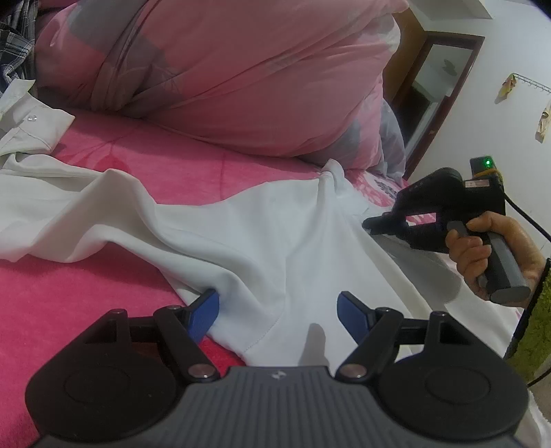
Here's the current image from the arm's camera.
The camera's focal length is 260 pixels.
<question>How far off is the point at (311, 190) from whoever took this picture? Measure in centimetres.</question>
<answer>30.9 centimetres.</answer>
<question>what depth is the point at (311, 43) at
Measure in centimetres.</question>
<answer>24.4 centimetres.</answer>
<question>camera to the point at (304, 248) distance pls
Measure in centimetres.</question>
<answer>22.2 centimetres.</answer>
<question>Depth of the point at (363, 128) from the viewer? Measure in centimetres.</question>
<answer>41.0 centimetres.</answer>
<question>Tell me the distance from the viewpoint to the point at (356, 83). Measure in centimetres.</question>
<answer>31.8 centimetres.</answer>
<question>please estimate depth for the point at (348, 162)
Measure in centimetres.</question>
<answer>46.4 centimetres.</answer>
